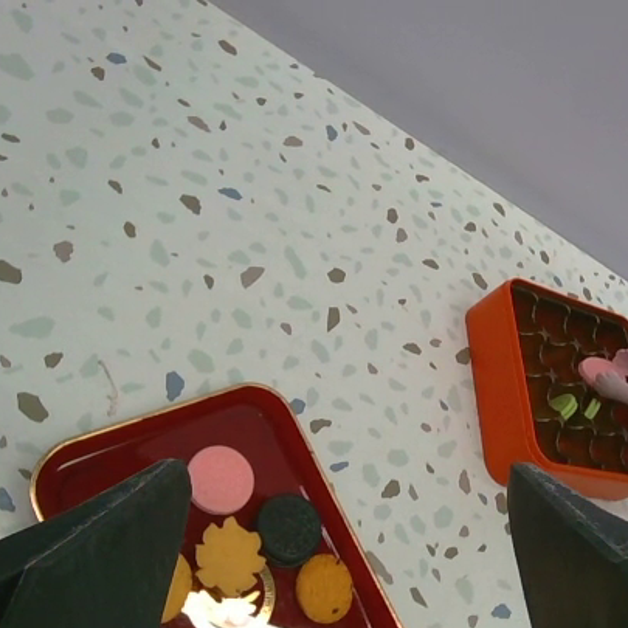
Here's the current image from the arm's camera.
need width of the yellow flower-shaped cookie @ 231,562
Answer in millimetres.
Measured across, the yellow flower-shaped cookie @ 231,562 comes to 36 mm.
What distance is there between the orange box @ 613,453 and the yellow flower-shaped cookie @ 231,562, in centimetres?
In the real scene, the orange box @ 613,453 and the yellow flower-shaped cookie @ 231,562 are separated by 36 cm, point to point.
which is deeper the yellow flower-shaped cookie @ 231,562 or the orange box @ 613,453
Of the pair the yellow flower-shaped cookie @ 231,562 and the orange box @ 613,453, the one farther out is the orange box.
